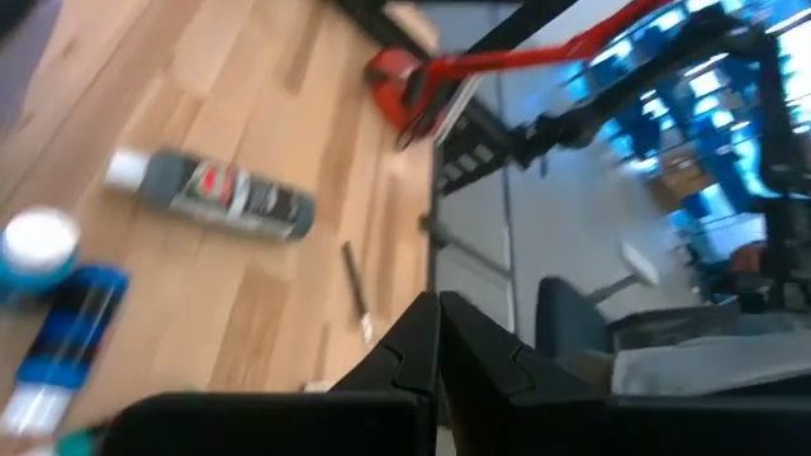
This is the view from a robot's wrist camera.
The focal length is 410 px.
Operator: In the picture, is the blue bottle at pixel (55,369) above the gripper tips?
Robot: Nope
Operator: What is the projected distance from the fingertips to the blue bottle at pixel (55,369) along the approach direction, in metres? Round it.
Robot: About 0.09 m
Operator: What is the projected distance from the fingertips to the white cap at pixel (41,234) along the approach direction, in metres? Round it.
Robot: About 0.09 m
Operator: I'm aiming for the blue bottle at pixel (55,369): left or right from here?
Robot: Left
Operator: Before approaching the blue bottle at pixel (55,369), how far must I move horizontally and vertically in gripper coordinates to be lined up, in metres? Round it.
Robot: 0.21 m to the left / 0.10 m down
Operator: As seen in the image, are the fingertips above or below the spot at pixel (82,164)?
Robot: Below
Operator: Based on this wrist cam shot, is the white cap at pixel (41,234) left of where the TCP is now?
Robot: Yep
